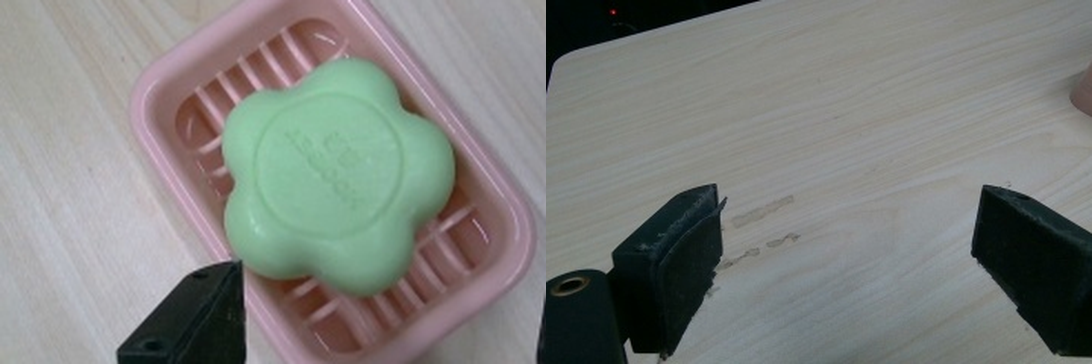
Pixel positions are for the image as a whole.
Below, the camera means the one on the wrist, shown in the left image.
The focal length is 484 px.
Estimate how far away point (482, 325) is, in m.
0.169
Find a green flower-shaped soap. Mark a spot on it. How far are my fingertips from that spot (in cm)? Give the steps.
Where the fingertips would meet: pixel (383, 285), depth ≈ 11.2 cm
Green flower-shaped soap: pixel (340, 173), depth ≈ 12.5 cm
Forward = object depth − fingertip depth = 12.5 − 11.2 = 1.3 cm
Right of the fingertips ≈ -1.0 cm
Down from the fingertips ≈ -2.8 cm
Distance = √(forward² + right² + down²) = √(1.3² + (-1.0)² + (-2.8)²) = 3.2 cm
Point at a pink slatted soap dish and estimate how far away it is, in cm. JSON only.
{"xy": [498, 220], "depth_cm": 14.2}
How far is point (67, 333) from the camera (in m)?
0.177
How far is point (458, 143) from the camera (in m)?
0.142
